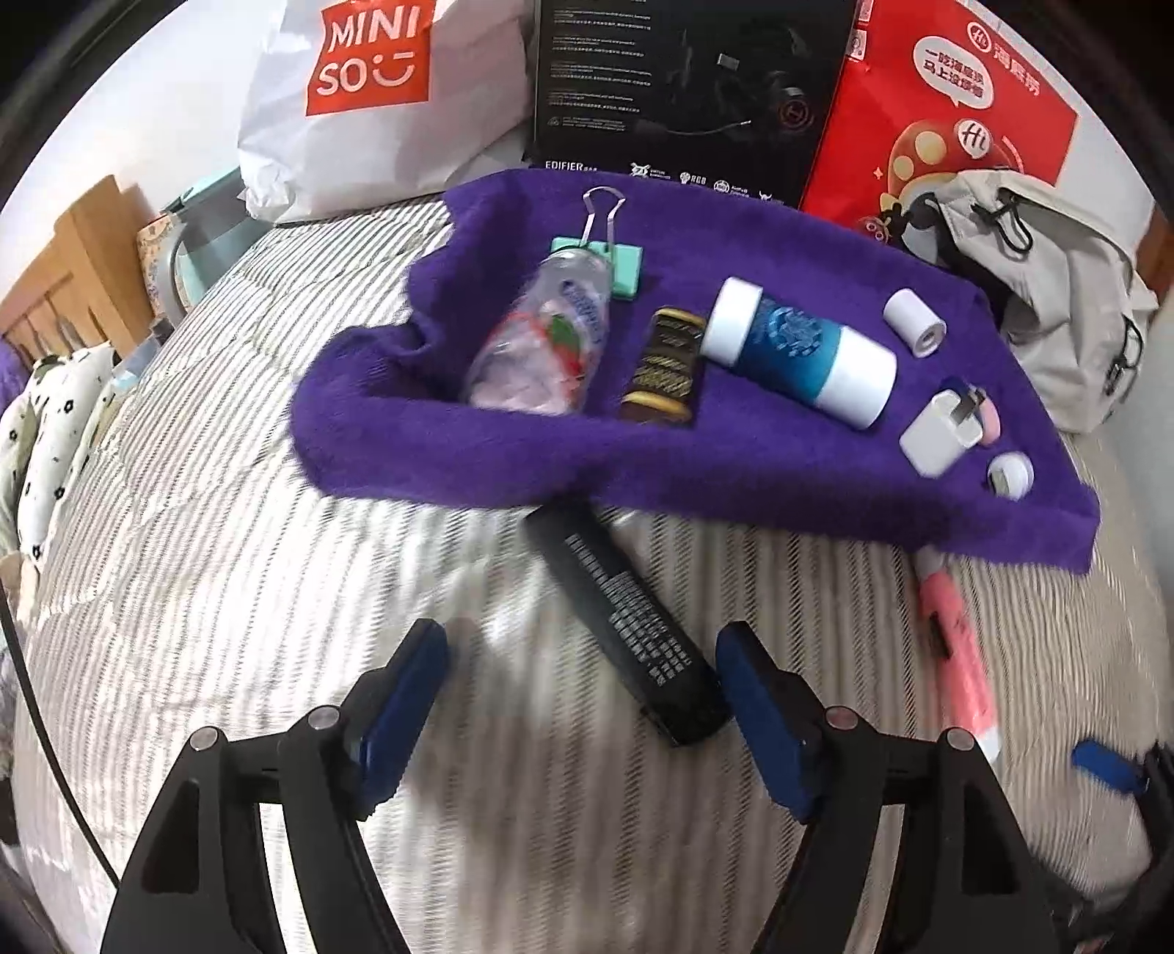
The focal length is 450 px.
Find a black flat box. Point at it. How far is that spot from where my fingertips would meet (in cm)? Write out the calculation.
Where the fingertips would meet: pixel (579, 626), depth ≈ 13.1 cm
Black flat box: pixel (632, 632), depth ≈ 11.1 cm
Forward = object depth - fingertip depth = 11.1 - 13.1 = -2.0 cm
Right of the fingertips ≈ 1.3 cm
Down from the fingertips ≈ -0.4 cm
Straight-line distance = √(forward² + right² + down²) = √((-2.0)² + 1.3² + (-0.4)²) = 2.4 cm
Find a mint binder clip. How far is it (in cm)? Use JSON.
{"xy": [624, 257], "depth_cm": 18.1}
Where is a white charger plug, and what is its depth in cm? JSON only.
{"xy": [943, 434], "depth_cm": 13.5}
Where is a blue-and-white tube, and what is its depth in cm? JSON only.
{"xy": [800, 353], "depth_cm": 14.0}
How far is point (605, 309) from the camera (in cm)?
15.5
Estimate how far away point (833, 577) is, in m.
0.13
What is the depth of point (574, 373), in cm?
13.6
